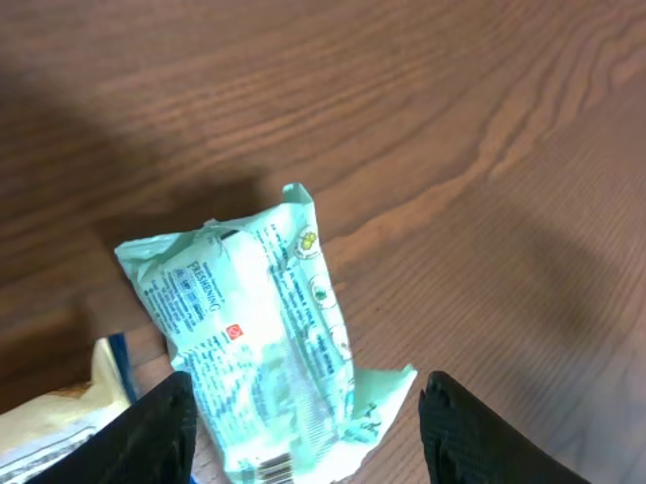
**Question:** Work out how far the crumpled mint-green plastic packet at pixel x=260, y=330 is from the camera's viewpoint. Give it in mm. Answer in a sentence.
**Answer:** Its depth is about 153 millimeters.

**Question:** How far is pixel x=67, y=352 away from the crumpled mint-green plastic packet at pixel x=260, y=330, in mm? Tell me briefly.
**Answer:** roughly 67 millimeters

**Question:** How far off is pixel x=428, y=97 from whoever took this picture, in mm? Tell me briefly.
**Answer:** Looks like 267 millimeters.

